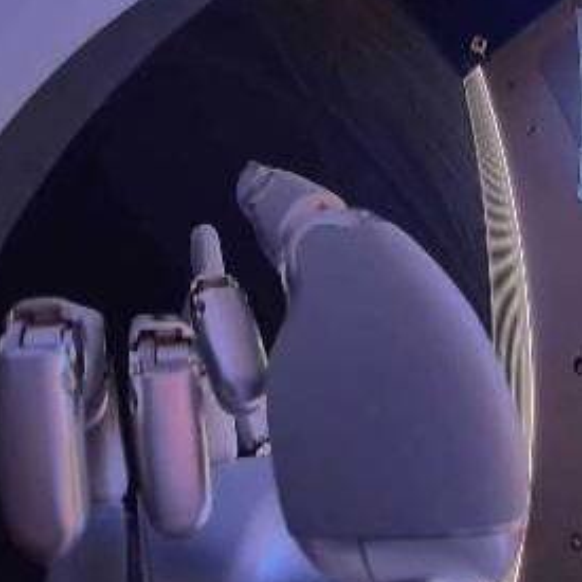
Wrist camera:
**Which of the spot at pixel 104,26 and the spot at pixel 128,37 is at the greater distance from the camera?**
spot at pixel 128,37

**Estimate the true distance between the spot at pixel 92,22 and the spot at pixel 128,37. Answer in mm. Leave out the unit.**
77

**Quick one: the spot at pixel 94,9 or the spot at pixel 108,47, which is farther out from the camera?**
spot at pixel 108,47

**distance from the spot at pixel 104,26 to the spot at pixel 79,49, in mm? Leave out the unit.**
31

**Along the viewing direction, how far away is the spot at pixel 106,13, in mm? Leave out the unit.**
165

